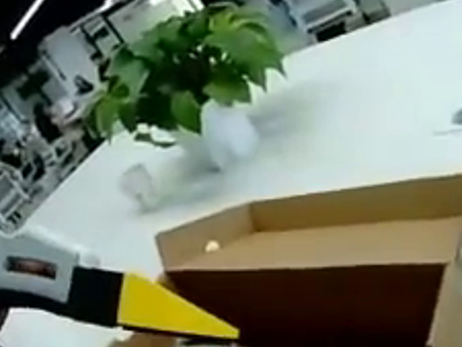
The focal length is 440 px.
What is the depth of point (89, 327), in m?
0.639
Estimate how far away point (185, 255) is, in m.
0.468
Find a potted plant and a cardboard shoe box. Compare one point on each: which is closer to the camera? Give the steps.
Potted plant: pixel (179, 83), depth ~ 70.7 cm
Cardboard shoe box: pixel (339, 290), depth ~ 30.5 cm
Compare the depths: 30.5 < 70.7
Answer: cardboard shoe box
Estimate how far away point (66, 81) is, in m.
5.893
